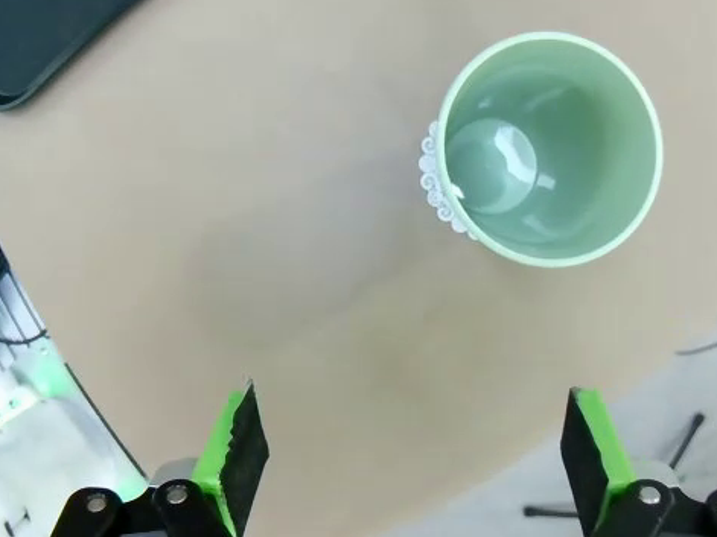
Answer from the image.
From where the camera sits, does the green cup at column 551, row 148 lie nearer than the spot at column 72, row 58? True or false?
True.

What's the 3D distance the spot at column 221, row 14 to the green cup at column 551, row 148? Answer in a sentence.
The distance separating the spot at column 221, row 14 and the green cup at column 551, row 148 is roughly 24 centimeters.

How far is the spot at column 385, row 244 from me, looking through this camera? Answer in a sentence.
The distance between the lens and the spot at column 385, row 244 is 36 centimeters.

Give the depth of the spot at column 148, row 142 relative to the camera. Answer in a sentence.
The estimated depth of the spot at column 148, row 142 from the camera is 36 centimeters.

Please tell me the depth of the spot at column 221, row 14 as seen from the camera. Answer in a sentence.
The distance from the camera to the spot at column 221, row 14 is 34 centimeters.

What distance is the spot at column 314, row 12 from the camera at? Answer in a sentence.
From the look of it, the spot at column 314, row 12 is 34 centimeters from the camera.

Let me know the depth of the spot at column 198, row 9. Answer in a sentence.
In this image, the depth of the spot at column 198, row 9 is roughly 34 centimeters.

